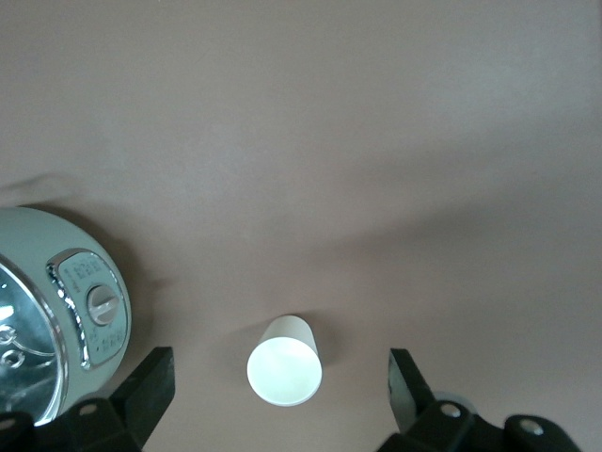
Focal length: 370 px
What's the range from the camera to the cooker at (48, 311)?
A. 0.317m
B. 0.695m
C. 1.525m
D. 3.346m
A. 0.317m
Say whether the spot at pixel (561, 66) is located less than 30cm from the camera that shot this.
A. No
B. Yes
A. No
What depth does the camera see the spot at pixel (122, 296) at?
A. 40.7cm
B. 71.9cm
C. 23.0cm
A. 40.7cm
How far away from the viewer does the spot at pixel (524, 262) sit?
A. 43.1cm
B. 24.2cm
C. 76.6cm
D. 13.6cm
A. 43.1cm
